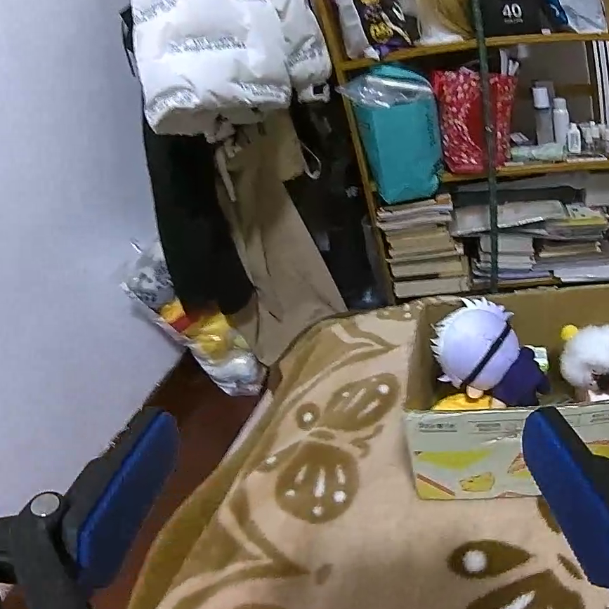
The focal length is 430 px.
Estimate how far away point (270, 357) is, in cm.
118.5
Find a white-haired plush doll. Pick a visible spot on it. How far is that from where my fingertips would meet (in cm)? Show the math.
Where the fingertips would meet: at (349, 401), depth: about 13.1 cm
White-haired plush doll: at (475, 346), depth: about 34.1 cm
Ahead = object depth - fingertip depth = 34.1 - 13.1 = 21.0 cm
Right of the fingertips: about 10.2 cm
Down from the fingertips: about 1.2 cm
Distance = sqrt(ahead^2 + right^2 + down^2) = sqrt(21.0^2 + 10.2^2 + 1.2^2) = 23.4 cm
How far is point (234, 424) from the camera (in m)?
1.122
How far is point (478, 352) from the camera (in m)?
0.339
